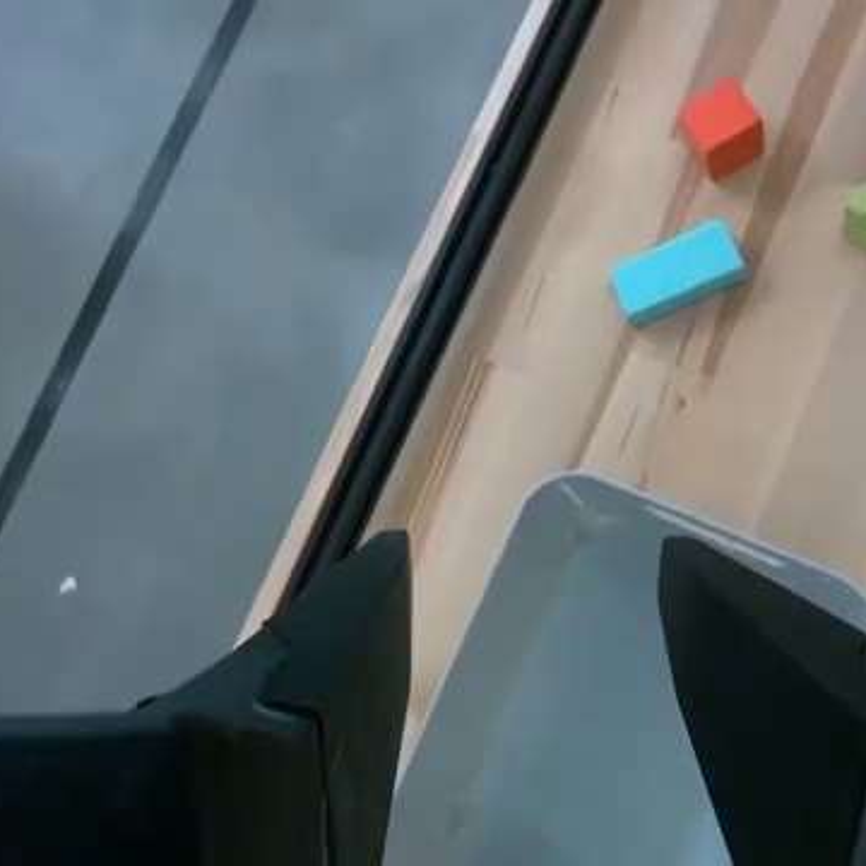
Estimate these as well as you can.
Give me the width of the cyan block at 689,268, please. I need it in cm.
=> 3.2 centimetres.
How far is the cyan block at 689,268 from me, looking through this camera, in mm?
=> 378 millimetres.
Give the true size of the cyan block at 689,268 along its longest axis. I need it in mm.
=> 60 millimetres.
